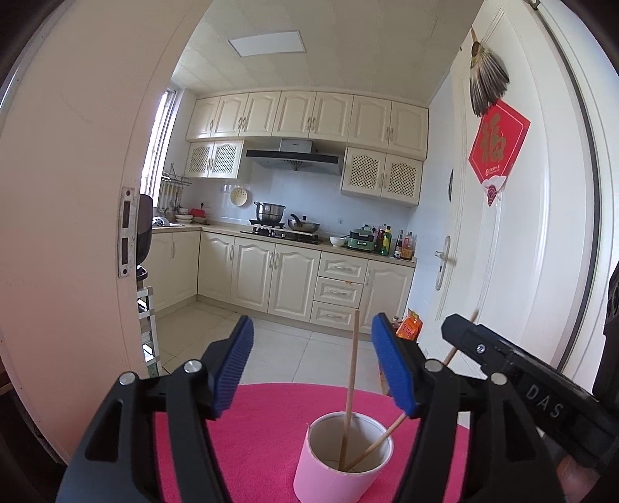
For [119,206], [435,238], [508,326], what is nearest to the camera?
[119,206]

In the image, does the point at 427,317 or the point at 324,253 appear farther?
the point at 324,253

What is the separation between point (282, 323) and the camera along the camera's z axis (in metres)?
2.30

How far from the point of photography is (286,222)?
259.4 centimetres

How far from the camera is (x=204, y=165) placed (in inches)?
97.78

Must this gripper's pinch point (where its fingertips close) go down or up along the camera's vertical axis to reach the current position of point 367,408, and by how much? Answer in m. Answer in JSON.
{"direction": "down", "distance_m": 0.157}

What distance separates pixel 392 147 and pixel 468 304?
1806mm

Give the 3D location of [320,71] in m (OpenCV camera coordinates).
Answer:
(0.113, -1.736, 1.709)

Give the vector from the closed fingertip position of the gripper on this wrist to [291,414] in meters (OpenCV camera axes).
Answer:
(-0.026, 0.211, 0.189)

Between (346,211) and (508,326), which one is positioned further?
(346,211)

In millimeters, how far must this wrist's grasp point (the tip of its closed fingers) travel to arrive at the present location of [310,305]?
2153

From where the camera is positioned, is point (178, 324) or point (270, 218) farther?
point (270, 218)

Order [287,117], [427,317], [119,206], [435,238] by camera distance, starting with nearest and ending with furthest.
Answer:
[119,206] < [427,317] < [435,238] < [287,117]

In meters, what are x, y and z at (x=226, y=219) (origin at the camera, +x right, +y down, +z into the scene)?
(-0.971, -0.463, 2.706)

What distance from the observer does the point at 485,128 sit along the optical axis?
0.62 metres

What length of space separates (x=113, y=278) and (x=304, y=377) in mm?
1481

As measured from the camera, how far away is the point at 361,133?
2.06 metres

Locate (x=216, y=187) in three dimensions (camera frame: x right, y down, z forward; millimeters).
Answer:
(-1132, -873, 2683)

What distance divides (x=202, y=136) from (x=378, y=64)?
6.734 ft

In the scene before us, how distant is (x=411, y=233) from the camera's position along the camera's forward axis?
2188 millimetres

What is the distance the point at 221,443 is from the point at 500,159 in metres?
0.99

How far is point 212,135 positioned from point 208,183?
24.08 inches

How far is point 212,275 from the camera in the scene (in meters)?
2.35

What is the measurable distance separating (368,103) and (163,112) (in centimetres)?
226.9

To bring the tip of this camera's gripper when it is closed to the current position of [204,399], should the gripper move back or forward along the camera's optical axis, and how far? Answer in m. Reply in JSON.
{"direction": "back", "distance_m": 0.069}

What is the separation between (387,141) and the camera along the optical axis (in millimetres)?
2022

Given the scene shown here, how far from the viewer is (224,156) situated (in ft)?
7.96
